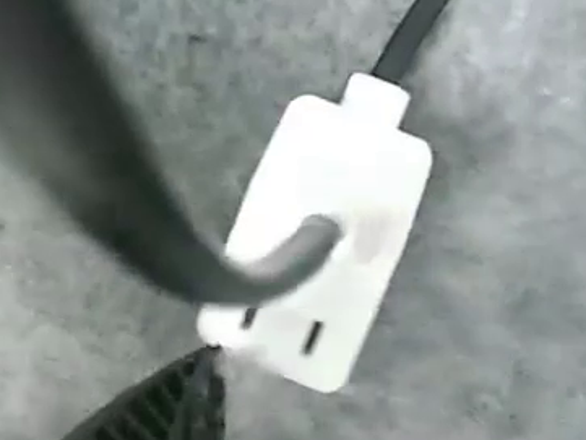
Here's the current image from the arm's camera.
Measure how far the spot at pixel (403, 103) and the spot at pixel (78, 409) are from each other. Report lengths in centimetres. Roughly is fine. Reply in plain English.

As the crow flies, the spot at pixel (403, 103) to the spot at pixel (78, 409) is 11 centimetres.

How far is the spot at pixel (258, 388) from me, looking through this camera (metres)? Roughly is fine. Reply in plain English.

The camera sees the spot at pixel (258, 388) at a depth of 0.17 metres.

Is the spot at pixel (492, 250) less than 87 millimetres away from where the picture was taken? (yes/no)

No.

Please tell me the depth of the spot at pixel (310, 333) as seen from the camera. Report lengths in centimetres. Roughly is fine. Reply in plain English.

The camera is separated from the spot at pixel (310, 333) by 14 centimetres.

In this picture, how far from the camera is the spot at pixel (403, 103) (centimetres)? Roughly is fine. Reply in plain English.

Seen from the camera, the spot at pixel (403, 103) lies at a depth of 14 centimetres.

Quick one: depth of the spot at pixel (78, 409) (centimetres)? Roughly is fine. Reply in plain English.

From the viewpoint of this photo, the spot at pixel (78, 409) is 17 centimetres away.

